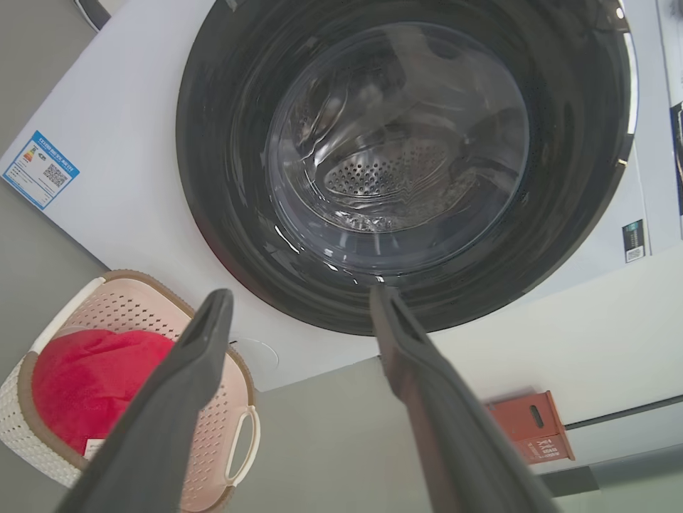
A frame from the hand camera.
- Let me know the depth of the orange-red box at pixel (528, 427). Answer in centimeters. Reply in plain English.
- The estimated depth of the orange-red box at pixel (528, 427) from the camera is 155.8 cm.
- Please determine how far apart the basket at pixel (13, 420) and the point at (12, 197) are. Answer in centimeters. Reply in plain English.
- The Euclidean distance from the basket at pixel (13, 420) to the point at (12, 197) measures 35.6 cm.
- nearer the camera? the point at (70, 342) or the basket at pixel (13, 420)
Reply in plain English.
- Between the point at (70, 342) and the basket at pixel (13, 420), the one that comes first in depth is the basket at pixel (13, 420).
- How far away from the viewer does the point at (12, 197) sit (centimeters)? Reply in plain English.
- The scene depth at the point at (12, 197) is 45.9 cm.
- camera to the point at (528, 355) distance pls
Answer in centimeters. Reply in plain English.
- The point at (528, 355) has a depth from the camera of 145.6 cm.
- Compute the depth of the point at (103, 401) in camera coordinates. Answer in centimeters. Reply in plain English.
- The distance from the camera to the point at (103, 401) comes out to 38.6 cm.
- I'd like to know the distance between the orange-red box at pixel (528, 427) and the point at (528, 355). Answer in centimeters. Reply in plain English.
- The orange-red box at pixel (528, 427) and the point at (528, 355) are 35.6 cm apart.
